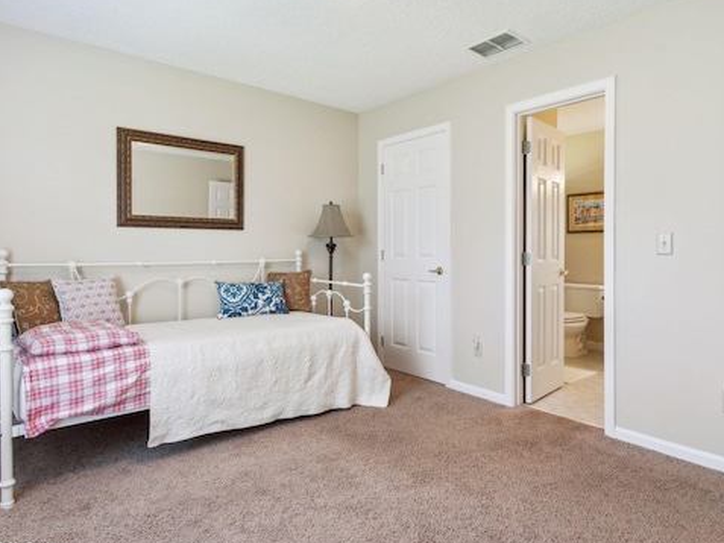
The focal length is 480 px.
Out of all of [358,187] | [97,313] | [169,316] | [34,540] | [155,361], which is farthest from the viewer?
[358,187]

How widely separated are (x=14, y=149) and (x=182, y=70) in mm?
1131

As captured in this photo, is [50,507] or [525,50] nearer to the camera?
[50,507]

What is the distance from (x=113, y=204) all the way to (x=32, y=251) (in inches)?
20.0

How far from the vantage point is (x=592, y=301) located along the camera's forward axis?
4550mm

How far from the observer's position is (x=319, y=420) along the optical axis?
2.87 m

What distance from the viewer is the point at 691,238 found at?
7.22 ft

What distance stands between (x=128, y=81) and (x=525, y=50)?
8.22 feet

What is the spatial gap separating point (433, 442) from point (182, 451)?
50.6 inches

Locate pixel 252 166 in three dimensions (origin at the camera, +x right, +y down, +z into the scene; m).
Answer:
(-0.83, -0.81, 3.67)

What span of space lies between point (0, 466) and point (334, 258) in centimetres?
261

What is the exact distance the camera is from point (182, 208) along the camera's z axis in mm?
3377

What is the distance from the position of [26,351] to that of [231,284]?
1.31 metres

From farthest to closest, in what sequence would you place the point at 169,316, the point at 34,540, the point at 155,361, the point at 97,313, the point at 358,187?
the point at 358,187 > the point at 169,316 > the point at 97,313 > the point at 155,361 > the point at 34,540

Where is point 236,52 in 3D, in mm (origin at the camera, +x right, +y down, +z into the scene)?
(-781, -1369, 2976)

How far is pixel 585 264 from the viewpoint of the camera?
15.7 ft

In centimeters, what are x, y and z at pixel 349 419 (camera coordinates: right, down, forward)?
(-7, 88, 289)

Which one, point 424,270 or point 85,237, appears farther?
point 424,270

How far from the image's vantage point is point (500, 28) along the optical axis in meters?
2.56

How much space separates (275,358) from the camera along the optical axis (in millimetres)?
2716

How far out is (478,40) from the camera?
272 cm

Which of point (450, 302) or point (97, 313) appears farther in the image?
point (450, 302)

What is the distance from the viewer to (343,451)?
2.45m
